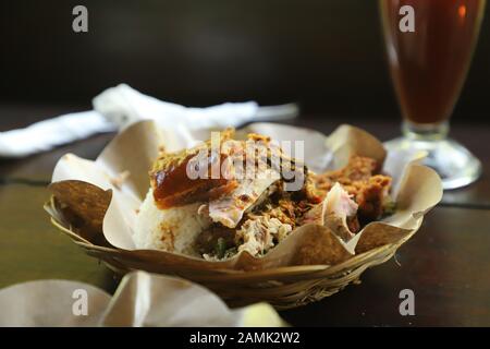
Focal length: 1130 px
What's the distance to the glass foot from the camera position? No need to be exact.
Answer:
0.90 metres.
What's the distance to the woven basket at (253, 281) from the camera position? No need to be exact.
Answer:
0.58 metres.
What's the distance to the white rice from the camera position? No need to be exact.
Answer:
0.64 metres.
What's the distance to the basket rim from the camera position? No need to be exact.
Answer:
0.58 metres.
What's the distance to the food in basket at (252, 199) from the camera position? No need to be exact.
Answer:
0.63 metres.
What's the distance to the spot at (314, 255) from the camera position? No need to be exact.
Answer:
0.60 metres.
